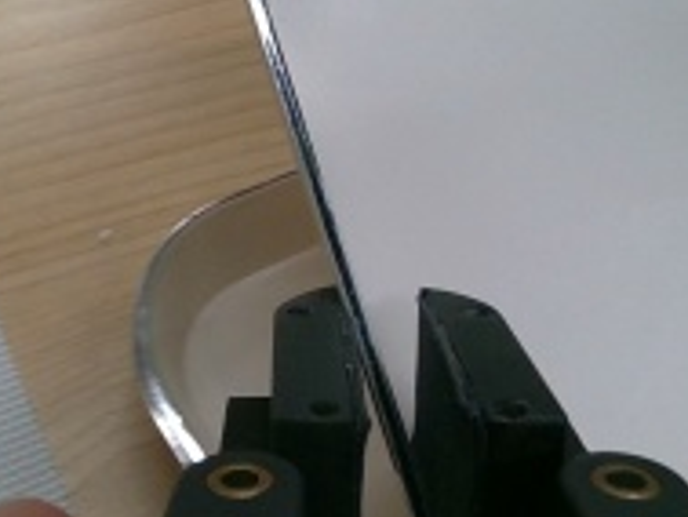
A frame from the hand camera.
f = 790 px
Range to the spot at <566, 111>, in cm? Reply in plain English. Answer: The camera sees the spot at <566, 111> at a depth of 16.8 centimeters.
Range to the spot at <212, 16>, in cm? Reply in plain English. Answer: The camera sees the spot at <212, 16> at a depth of 21.9 centimeters.
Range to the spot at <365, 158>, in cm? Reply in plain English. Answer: The camera sees the spot at <365, 158> at a depth of 14.7 centimeters.
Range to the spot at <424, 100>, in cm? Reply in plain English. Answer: The camera sees the spot at <424, 100> at a depth of 15.9 centimeters.
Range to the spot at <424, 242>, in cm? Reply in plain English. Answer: The camera sees the spot at <424, 242> at a depth of 14.4 centimeters.
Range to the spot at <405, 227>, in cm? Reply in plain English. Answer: The camera sees the spot at <405, 227> at a depth of 14.4 centimeters.
